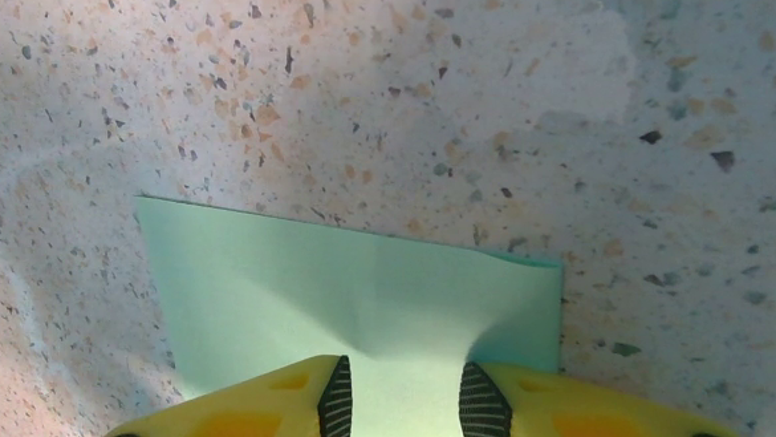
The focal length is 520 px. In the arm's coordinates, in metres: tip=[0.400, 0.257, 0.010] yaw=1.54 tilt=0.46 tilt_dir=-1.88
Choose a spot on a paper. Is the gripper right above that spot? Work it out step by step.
Paper: pixel (261, 294)
Spot straight below the gripper: (421, 370)
Offset right in the image: about -0.036 m
Offset up in the image: about 0.007 m
Image right, in the arm's axes = (cos(yaw), sin(yaw)) = (cos(1.54), sin(1.54)) = (0.031, 1.000)
Image up, in the arm's axes = (-sin(yaw), cos(yaw)) = (-1.000, 0.031)
Move = offset right * image right + offset up * image up = -0.036 * (0.031, 1.000) + 0.007 * (-1.000, 0.031) = (-0.008, -0.036) m
Target = tip + move = (0.400, 0.257) + (-0.008, -0.036) = (0.392, 0.221) m
Distance to move = sqrt((-0.008)^2 + (-0.036)^2) = 0.037 m
Lined up (within 0.02 m)? 0.037 >= 0.02, so no
